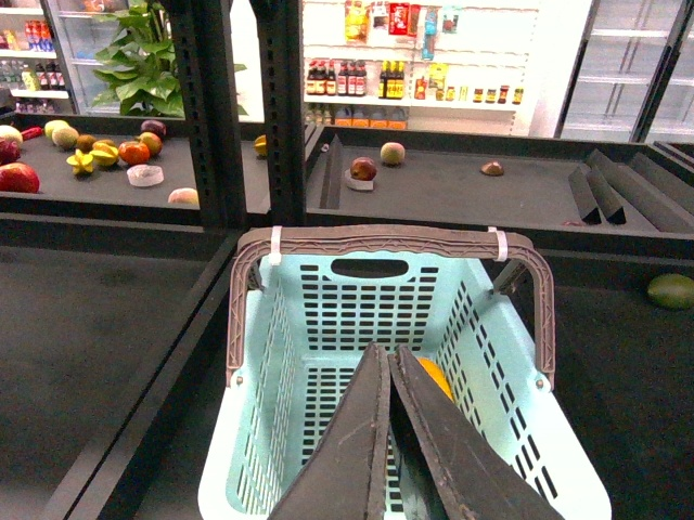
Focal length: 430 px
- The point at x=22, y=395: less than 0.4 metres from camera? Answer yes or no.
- No
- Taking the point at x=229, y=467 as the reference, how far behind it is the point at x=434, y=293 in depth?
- Around 0.294 metres
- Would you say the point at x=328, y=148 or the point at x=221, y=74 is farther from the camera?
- The point at x=328, y=148
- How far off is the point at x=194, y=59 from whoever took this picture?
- Around 0.715 metres
